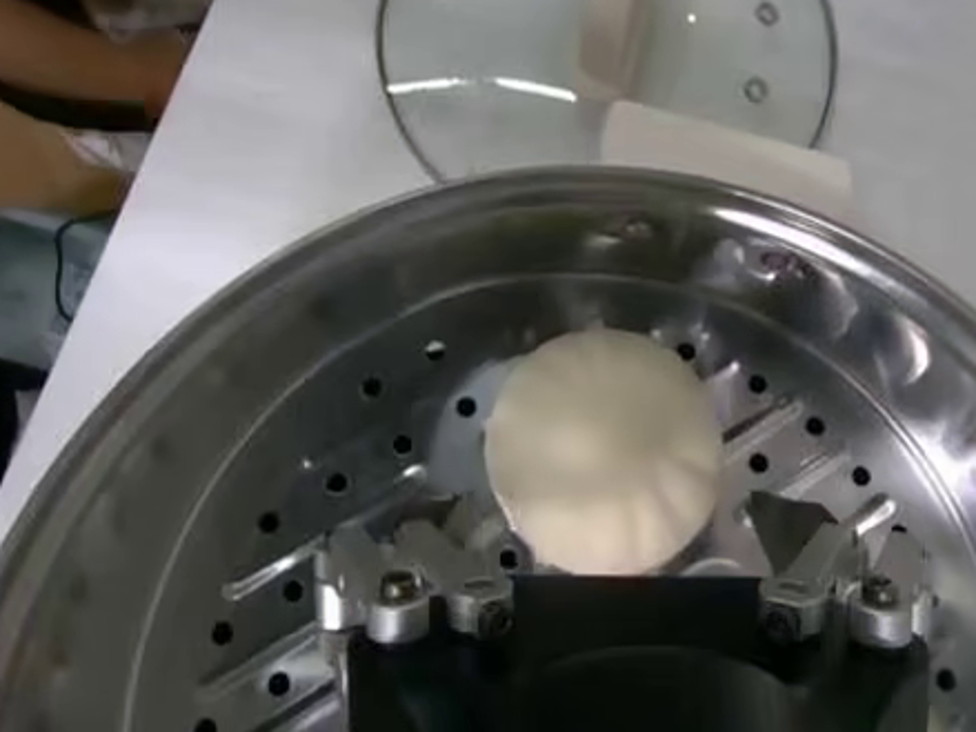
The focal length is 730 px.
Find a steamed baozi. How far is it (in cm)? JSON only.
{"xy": [599, 443], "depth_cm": 21.9}
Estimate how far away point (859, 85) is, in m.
0.461
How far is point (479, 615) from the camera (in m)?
0.147
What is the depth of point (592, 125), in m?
0.441
